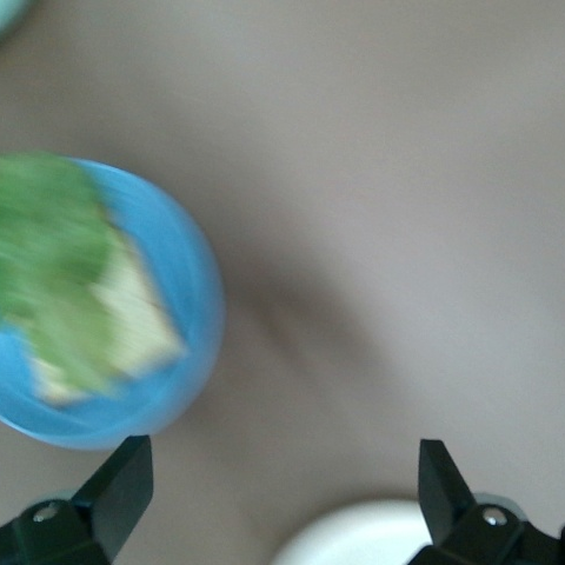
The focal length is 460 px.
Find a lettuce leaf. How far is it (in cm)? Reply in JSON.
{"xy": [32, 212], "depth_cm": 29.8}
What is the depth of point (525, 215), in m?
0.317
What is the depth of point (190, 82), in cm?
33.2
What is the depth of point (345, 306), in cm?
32.6
